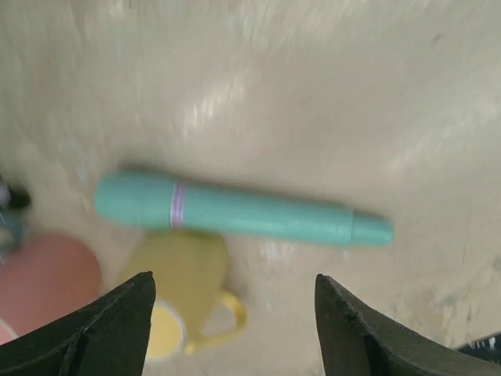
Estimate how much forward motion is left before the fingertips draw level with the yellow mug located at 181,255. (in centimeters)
9.3 cm.
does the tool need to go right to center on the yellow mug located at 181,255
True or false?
False.
